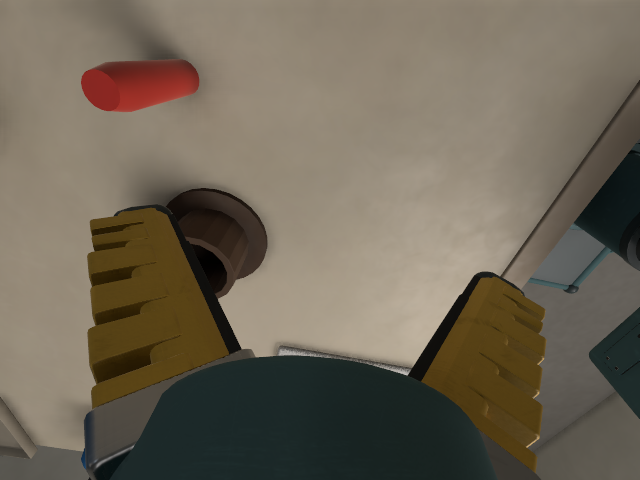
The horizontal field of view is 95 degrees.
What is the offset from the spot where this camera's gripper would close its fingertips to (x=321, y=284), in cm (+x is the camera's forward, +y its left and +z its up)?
(34.1, -0.1, -5.8)

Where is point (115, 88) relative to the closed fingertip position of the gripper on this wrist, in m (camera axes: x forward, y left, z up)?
(0.084, 0.142, 0.117)

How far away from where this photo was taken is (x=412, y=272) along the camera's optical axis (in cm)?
43.8

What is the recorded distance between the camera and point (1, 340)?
577 mm

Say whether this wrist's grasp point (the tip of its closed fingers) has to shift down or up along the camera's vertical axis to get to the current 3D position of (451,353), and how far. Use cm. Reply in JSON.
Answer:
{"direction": "down", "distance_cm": 1.7}

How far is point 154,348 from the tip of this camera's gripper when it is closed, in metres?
0.069

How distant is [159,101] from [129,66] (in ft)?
0.124

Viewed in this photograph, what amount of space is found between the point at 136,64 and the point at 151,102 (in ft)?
0.089

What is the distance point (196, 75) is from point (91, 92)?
12.7cm

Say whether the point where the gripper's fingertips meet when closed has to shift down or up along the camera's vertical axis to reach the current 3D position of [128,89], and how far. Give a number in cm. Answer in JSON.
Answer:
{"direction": "up", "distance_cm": 12.0}

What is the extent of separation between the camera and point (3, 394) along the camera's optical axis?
69.0 cm

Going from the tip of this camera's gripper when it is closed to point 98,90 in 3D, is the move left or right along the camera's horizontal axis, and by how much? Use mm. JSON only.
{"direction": "left", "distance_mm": 154}

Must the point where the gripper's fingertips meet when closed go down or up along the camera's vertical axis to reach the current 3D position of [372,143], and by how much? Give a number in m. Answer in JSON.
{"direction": "up", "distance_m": 0.124}

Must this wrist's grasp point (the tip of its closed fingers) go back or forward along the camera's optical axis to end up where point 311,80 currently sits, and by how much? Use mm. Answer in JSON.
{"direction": "forward", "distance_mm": 190}

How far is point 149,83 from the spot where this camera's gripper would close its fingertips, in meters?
0.221

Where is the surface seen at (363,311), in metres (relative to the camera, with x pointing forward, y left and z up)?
(0.486, -0.072, -0.119)

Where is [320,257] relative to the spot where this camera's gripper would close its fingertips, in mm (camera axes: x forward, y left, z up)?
(313, 0, -14)

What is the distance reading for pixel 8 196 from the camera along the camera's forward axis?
0.401 meters

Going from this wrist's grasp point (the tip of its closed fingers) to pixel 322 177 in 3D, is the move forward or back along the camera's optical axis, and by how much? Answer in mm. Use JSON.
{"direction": "forward", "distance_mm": 247}

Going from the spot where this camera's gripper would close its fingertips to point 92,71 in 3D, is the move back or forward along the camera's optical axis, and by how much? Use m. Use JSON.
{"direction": "forward", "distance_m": 0.079}
